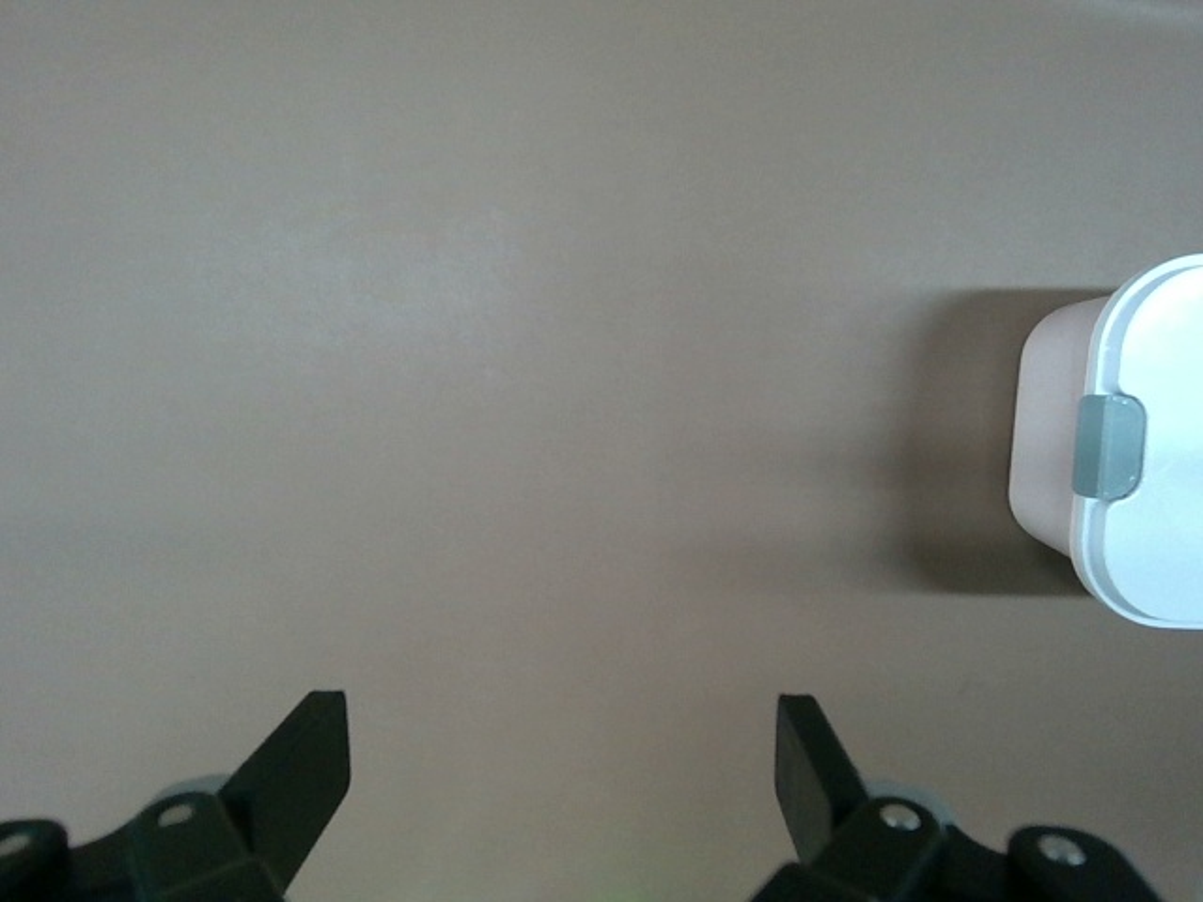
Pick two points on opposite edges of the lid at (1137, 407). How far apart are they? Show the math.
Real size: about 22.2 cm
Edge pixels: (1137, 279), (1137, 621)
Apparent size = 621 - 279 = 342 px
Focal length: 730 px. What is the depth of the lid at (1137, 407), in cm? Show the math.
Depth = focal length * real size / apparent size = 730 * 22.2 / 342 = 47.4 cm
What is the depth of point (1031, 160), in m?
0.574
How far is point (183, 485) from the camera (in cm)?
61.6
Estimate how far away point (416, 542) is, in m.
0.621
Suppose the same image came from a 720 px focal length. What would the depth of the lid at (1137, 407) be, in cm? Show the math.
Depth = focal length * real size / apparent size = 720 * 22.2 / 342 = 46.7 cm
